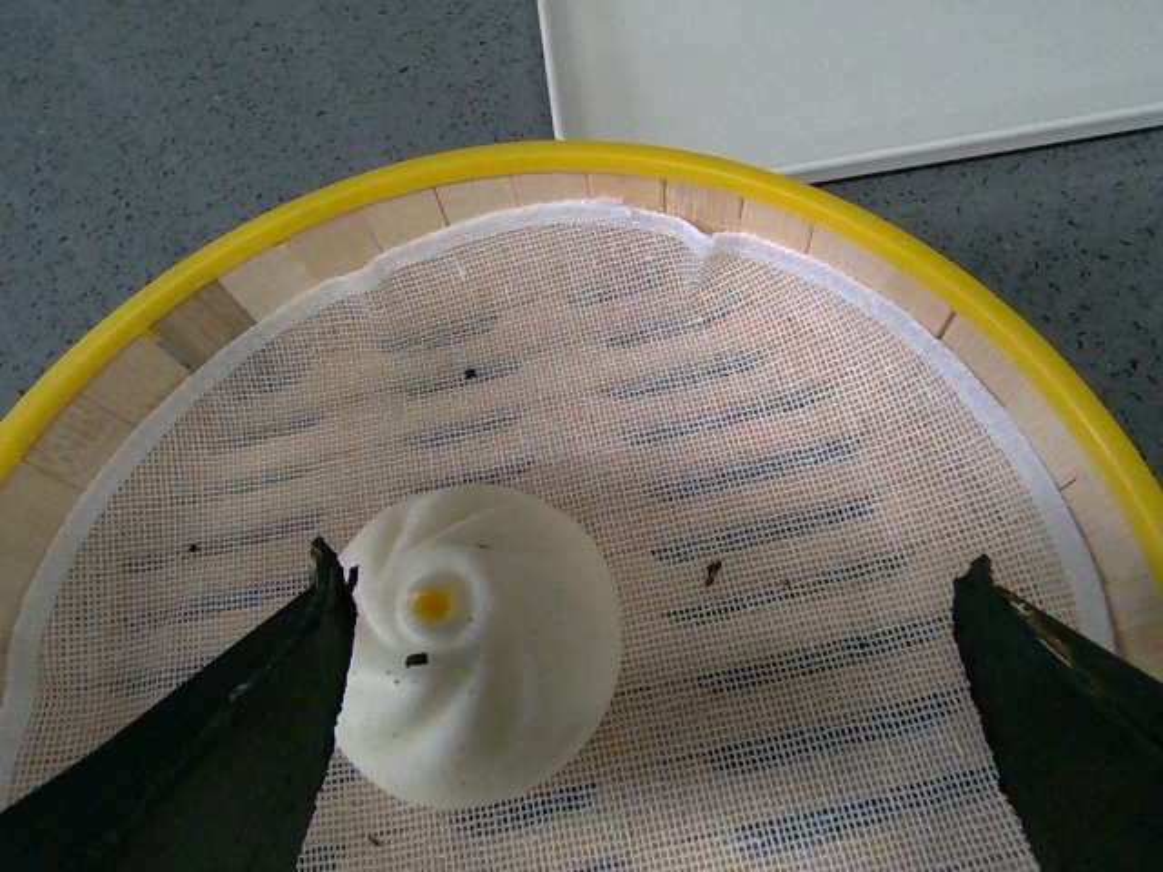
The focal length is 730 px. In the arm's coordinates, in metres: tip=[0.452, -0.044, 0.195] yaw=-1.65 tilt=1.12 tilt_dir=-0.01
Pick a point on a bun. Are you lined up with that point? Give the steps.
Bun: pixel (477, 644)
Going straight down, the gripper lands at: (655, 687)
Gap right in the picture ≈ -0.027 m
Gap up in the picture ≈ -0.002 m
Picture right, in the arm's axes = (cos(yaw), sin(yaw)) = (cos(-1.65), sin(-1.65)) = (-0.079, -0.997)
Picture up, in the arm's axes = (-sin(yaw), cos(yaw)) = (0.997, -0.079)
Move = gap right × picture right + gap up × picture up = -0.027 × (-0.079, -0.997) + (-0.002) × (0.997, -0.079) = (0.000, 0.027) m
Goal = tip + move = (0.452, -0.044) + (0.000, 0.027) = (0.452, -0.017) m
Distance to move = √(0.000² + 0.027²) = 0.027 m
Lined up (within 0.02 m)? 0.027 ≥ 0.02, so no
